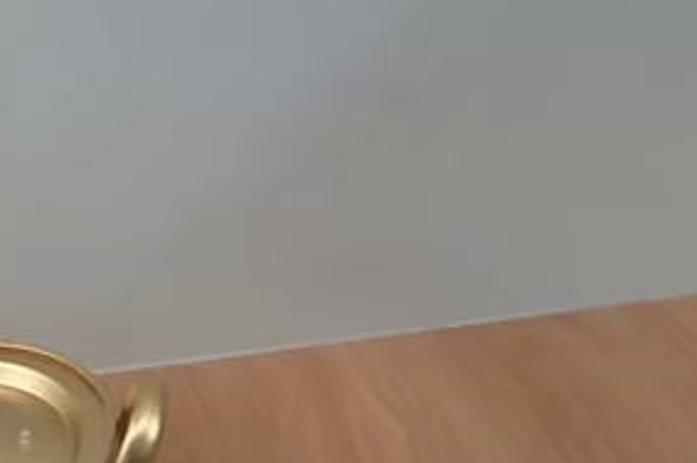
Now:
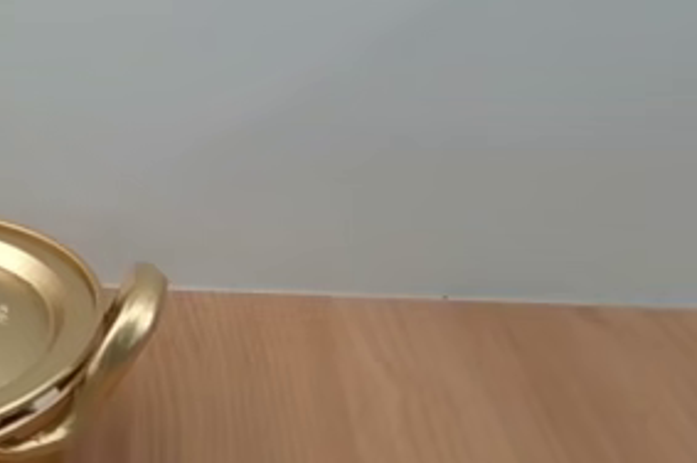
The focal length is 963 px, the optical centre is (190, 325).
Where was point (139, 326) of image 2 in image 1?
[148, 436]
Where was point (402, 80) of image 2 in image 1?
[356, 140]
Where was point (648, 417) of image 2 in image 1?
[639, 416]
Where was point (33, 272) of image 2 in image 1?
[44, 388]
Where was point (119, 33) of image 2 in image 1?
[88, 145]
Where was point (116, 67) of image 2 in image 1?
[91, 175]
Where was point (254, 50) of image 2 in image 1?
[215, 138]
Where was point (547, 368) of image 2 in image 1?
[539, 382]
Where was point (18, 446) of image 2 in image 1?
out of view
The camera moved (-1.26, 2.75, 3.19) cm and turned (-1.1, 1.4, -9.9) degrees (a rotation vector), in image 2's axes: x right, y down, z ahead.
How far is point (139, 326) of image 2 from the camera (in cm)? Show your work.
Same point in image 1: (148, 436)
Lens distortion: small
With the camera's turn undone = (148, 436) rotated by (1.1, -1.4, 9.9) degrees = (108, 407)
Shift in y = 407 - 326 = 81 px
Pixels from centre = 407 - 325 = 82 px
Depth = (focal length * move down - pixels from centre * move ahead) / shift = (963 * 2.75 - 82 * 3.19) / 81 = (2648.25 - 261.58) / 81 = 2386.67 / 81 = 29.5 cm
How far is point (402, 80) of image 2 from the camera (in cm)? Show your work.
Same point in image 1: (356, 140)
Lens distortion: small
With the camera's turn undone = (356, 140) rotated by (1.1, -1.4, 9.9) degrees = (363, 151)
Shift in y = 151 - 80 = 71 px
Pixels from centre = 151 - 325 = -174 px
Depth = (focal length * move down - pixels from centre * move ahead) / shift = (963 * 2.75 - (-174) * 3.19) / 71 = (2648.25 - (-555.06)) / 71 = 3203.31 / 71 = 45.1 cm
